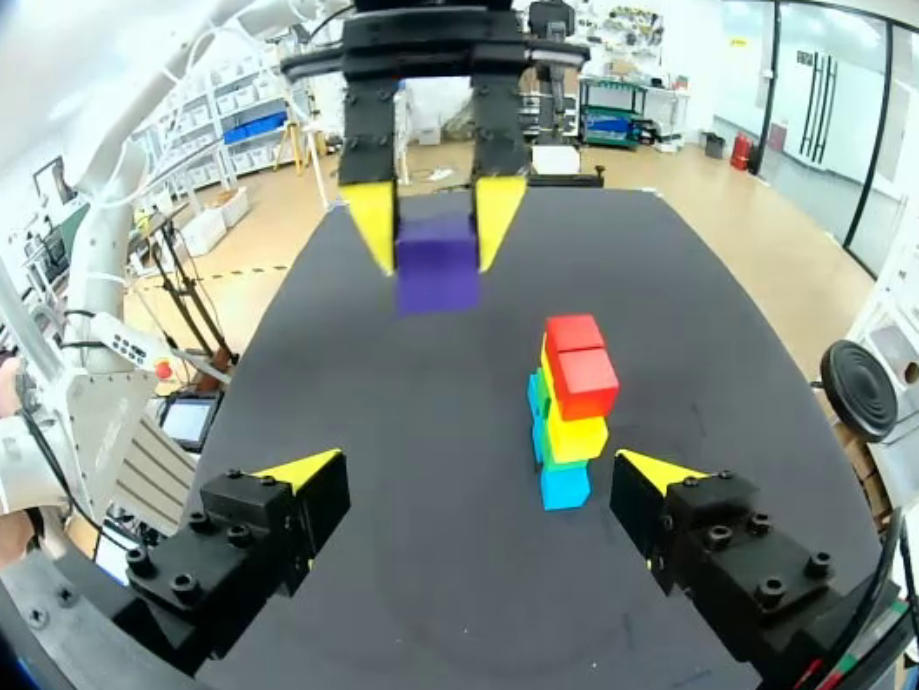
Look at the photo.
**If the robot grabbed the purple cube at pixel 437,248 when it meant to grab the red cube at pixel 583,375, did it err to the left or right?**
Left

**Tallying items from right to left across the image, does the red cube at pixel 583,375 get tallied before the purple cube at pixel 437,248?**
Yes

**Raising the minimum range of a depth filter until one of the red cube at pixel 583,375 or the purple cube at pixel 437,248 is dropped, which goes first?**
The purple cube

